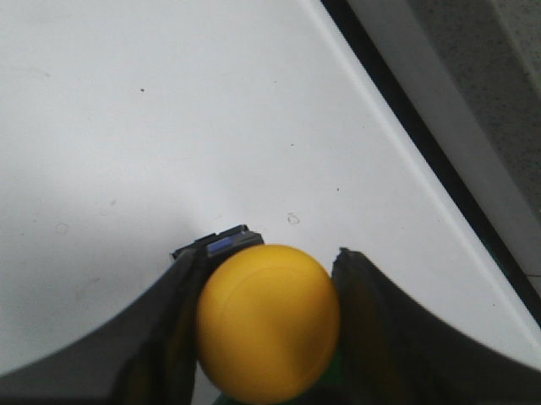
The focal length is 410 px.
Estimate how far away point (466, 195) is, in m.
0.326
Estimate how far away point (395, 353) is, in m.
0.079
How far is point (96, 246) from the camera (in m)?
0.201
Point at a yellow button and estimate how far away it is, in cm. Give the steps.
Position in the image: (269, 310)
Endpoints: (197, 324), (339, 324)
Size in the image = 339 - 197 = 142 px
Actual size ≈ 3.6 cm
Depth = focal length * actual size / size in the image = 410 * 3.6 / 142 = 10.4 cm
